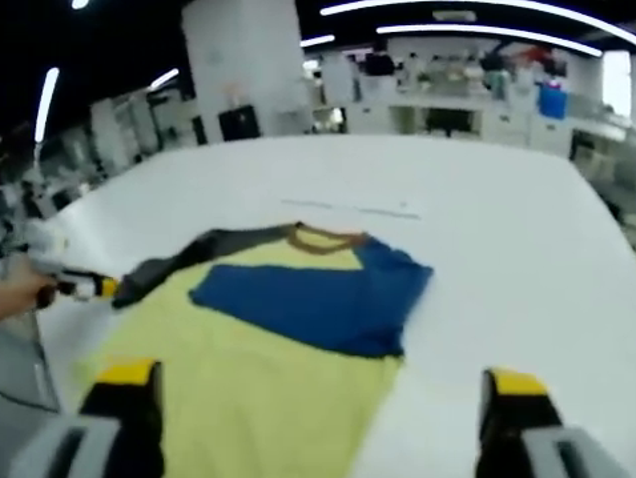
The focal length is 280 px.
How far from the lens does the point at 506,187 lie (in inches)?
20.63

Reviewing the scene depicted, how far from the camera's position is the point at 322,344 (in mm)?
271

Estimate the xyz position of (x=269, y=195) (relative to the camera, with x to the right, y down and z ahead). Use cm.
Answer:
(-11.5, -10.4, 65.2)

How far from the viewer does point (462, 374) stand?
21.2 centimetres

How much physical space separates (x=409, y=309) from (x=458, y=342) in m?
0.066

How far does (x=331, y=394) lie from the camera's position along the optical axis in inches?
8.73

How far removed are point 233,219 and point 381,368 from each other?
17.29 inches

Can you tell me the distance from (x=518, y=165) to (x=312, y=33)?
590.7cm

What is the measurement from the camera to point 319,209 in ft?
1.779

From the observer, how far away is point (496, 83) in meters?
4.042

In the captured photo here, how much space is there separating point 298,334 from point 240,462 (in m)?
0.149

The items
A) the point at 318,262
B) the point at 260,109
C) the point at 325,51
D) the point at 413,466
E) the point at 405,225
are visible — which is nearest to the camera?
the point at 413,466

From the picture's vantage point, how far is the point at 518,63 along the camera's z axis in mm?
3913

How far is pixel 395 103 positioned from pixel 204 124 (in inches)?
85.27

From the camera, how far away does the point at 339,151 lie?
900 mm

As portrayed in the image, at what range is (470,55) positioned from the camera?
14.784 feet

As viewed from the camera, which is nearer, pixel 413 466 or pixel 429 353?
pixel 413 466

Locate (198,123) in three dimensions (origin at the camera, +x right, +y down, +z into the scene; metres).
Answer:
(-1.507, -1.468, 3.099)

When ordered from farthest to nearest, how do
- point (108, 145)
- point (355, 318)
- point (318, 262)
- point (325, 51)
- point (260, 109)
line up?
1. point (325, 51)
2. point (108, 145)
3. point (260, 109)
4. point (318, 262)
5. point (355, 318)

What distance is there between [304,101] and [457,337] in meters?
2.654

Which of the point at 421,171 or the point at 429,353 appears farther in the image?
the point at 421,171

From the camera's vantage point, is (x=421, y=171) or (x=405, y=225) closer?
(x=405, y=225)

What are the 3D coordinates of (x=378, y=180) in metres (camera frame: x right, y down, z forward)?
(0.141, -0.136, 0.629)
